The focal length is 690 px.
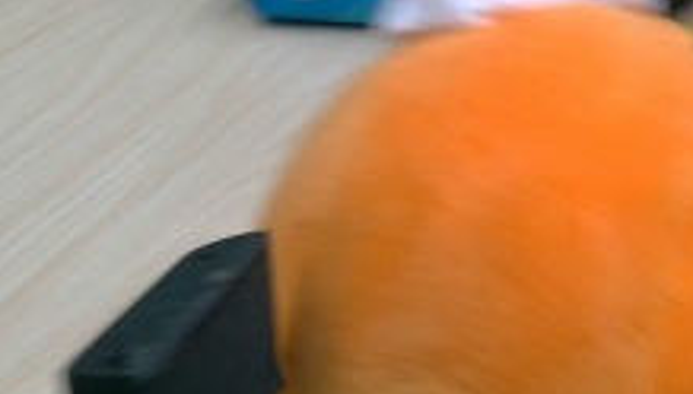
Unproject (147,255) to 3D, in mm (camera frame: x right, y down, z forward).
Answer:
(-63, 20, 240)

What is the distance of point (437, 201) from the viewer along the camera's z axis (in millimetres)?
100

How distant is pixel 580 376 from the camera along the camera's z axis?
3.39 inches

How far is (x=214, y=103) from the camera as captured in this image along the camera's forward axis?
303 millimetres

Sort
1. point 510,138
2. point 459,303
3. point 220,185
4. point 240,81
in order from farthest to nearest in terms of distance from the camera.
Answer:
point 240,81
point 220,185
point 510,138
point 459,303

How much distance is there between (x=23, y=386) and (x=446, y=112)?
0.512 ft

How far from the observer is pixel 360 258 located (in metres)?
0.091

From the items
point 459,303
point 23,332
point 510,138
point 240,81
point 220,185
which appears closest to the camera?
point 459,303

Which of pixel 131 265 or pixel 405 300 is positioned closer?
pixel 405 300

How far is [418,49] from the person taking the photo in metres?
0.109

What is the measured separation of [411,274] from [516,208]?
0.017 meters

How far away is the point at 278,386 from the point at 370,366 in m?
0.015

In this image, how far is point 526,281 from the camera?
0.079 m

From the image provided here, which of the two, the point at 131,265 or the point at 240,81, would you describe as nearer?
the point at 131,265

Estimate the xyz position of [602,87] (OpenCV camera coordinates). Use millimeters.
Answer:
(41, -18, 106)

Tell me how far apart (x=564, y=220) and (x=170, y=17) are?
0.308 meters

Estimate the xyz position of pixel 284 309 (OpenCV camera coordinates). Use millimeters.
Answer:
(-8, 16, 99)

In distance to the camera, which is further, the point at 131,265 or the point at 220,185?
the point at 220,185

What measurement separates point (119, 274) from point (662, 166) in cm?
18.3

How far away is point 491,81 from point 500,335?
1.85 inches

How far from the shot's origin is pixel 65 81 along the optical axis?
32.1cm

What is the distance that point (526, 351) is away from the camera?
0.253ft

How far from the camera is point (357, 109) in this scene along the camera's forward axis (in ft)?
0.344
